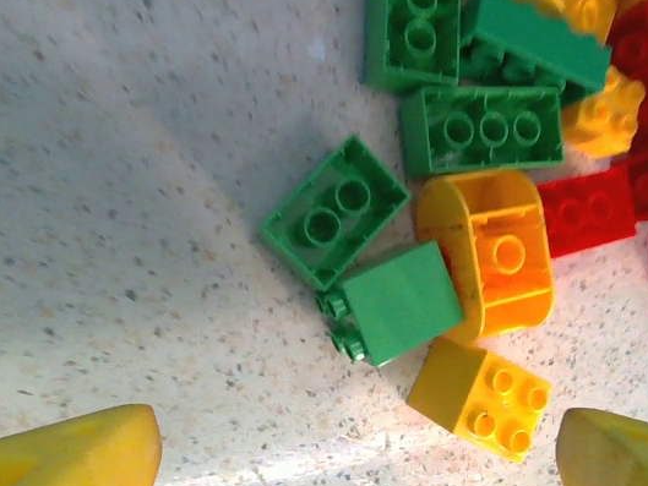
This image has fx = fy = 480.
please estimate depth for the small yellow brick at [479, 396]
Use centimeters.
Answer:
16.2
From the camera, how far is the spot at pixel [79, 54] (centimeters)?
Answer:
16.9
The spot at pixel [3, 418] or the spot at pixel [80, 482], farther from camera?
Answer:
spot at pixel [3, 418]
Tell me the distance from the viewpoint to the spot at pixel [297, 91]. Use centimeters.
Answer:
18.8
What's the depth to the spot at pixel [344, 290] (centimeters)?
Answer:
15.7
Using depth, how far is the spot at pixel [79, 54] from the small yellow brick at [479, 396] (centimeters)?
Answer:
18.2
